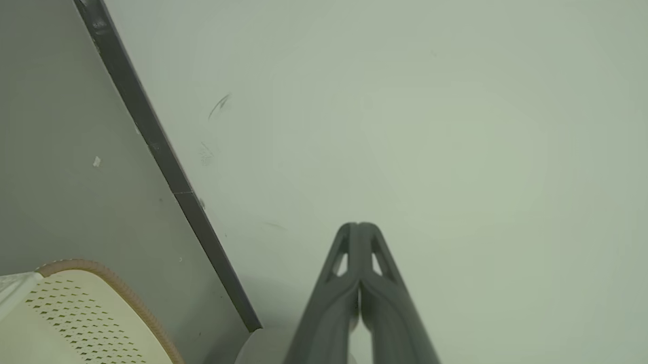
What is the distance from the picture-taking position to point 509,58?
0.43 metres

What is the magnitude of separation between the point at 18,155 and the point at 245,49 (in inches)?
12.43

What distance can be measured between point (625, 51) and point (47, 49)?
771 millimetres

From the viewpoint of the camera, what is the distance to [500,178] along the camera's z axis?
51.1cm

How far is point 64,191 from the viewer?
1.586ft

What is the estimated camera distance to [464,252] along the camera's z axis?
0.60 metres

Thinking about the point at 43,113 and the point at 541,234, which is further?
the point at 541,234

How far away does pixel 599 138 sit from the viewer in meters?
0.44

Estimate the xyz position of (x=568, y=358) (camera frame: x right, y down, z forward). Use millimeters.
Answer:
(572, 415, 663)

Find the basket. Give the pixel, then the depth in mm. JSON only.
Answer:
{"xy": [65, 351], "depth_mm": 435}

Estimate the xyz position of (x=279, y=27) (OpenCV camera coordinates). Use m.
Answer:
(-0.059, -0.215, 0.485)

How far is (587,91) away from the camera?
1.374 ft

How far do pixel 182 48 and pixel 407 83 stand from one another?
341mm

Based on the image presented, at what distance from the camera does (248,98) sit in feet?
1.80

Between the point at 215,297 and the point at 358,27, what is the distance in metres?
0.63

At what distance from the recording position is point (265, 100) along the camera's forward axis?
0.54 metres

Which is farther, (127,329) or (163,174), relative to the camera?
(163,174)

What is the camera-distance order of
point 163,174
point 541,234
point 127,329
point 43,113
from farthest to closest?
1. point 163,174
2. point 541,234
3. point 43,113
4. point 127,329
